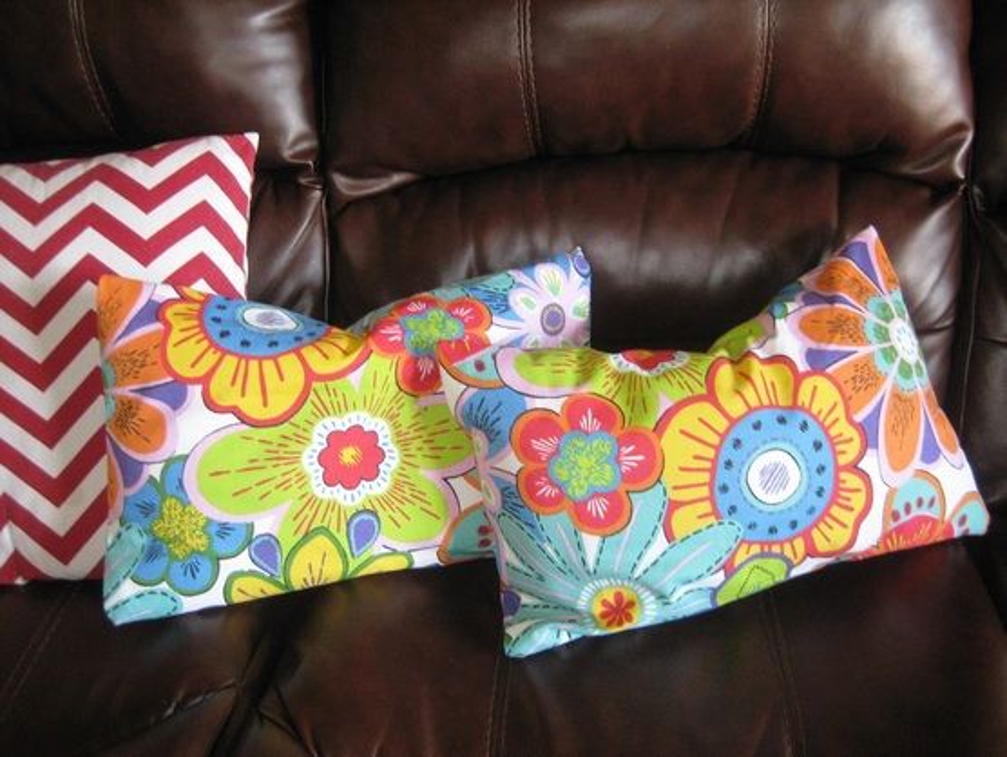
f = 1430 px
the decorative pillow at 712,457 length estimate: 42 centimetres
the decorative pillow at 712,457 distance from lens: 129 centimetres
